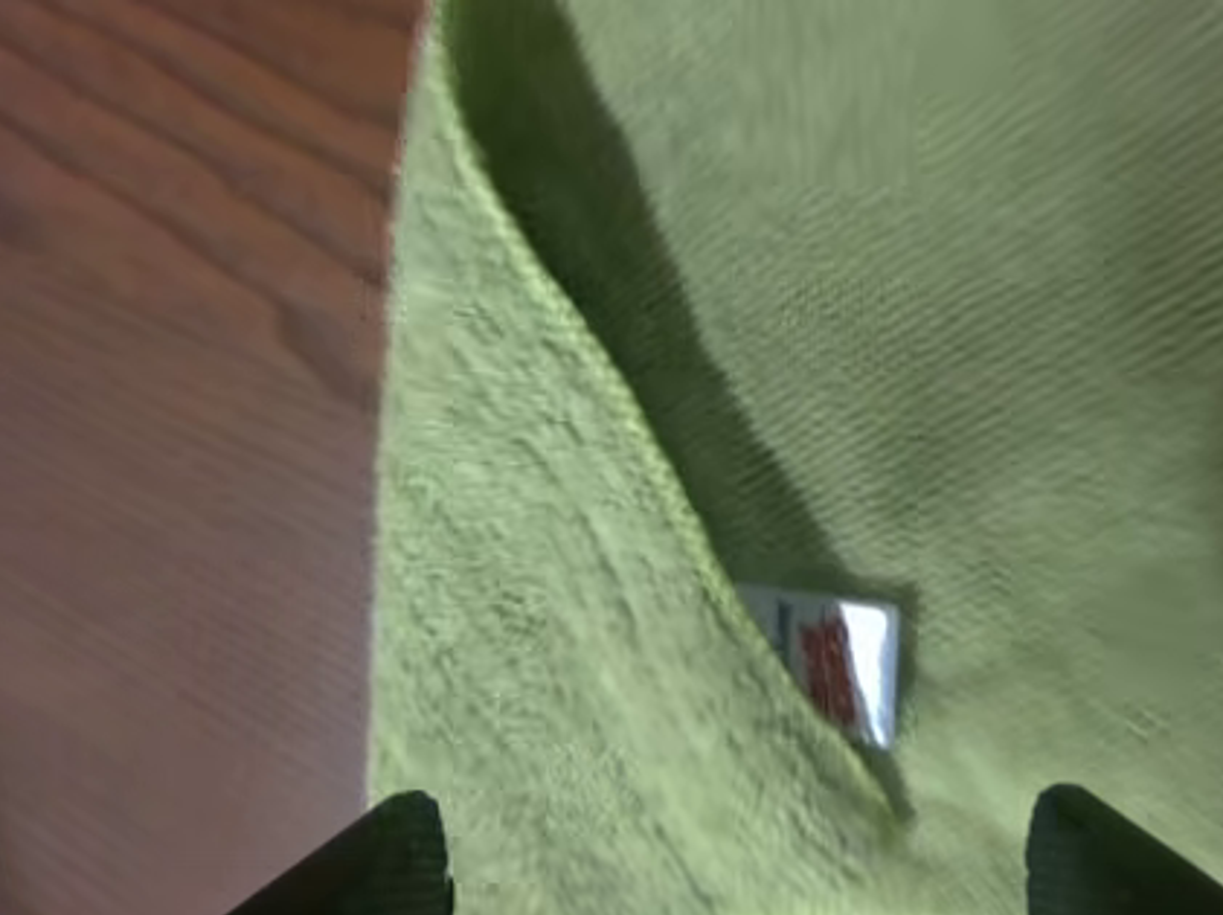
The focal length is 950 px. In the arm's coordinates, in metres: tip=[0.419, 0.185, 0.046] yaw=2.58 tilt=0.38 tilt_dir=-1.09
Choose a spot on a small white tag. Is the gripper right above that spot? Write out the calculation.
Small white tag: at (832, 634)
Spot straight below the gripper: (842, 666)
Gap right in the picture ≈ -0.002 m
Gap up in the picture ≈ 0.005 m
Picture right, in the arm's axes = (cos(yaw), sin(yaw)) = (cos(2.58), sin(2.58)) = (-0.846, 0.533)
Picture up, in the arm's axes = (-sin(yaw), cos(yaw)) = (-0.533, -0.846)
Move = gap right × picture right + gap up × picture up = -0.002 × (-0.846, 0.533) + 0.005 × (-0.533, -0.846) = (-0.001, -0.005) m
Target = tip + move = (0.419, 0.185) + (-0.001, -0.005) = (0.418, 0.180) m
Distance to move = √((-0.001)² + (-0.005)²) = 0.005 m
Lined up (within 0.02 m)? 0.005 < 0.02, so yes
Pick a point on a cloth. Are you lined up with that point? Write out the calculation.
Cloth: at (1076, 320)
Spot straight below the gripper: (842, 666)
Gap right in the picture ≈ 0.030 m
Gap up in the picture ≈ 0.052 m
Picture right, in the arm's axes = (cos(yaw), sin(yaw)) = (cos(2.58), sin(2.58)) = (-0.846, 0.533)
Picture up, in the arm's axes = (-sin(yaw), cos(yaw)) = (-0.533, -0.846)
Move = gap right × picture right + gap up × picture up = 0.030 × (-0.846, 0.533) + 0.052 × (-0.533, -0.846) = (-0.053, -0.028) m
Target = tip + move = (0.419, 0.185) + (-0.053, -0.028) = (0.366, 0.157) m
Distance to move = √((-0.053)² + (-0.028)²) = 0.060 m
Lined up (within 0.02 m)? 0.060 ≥ 0.02, so no
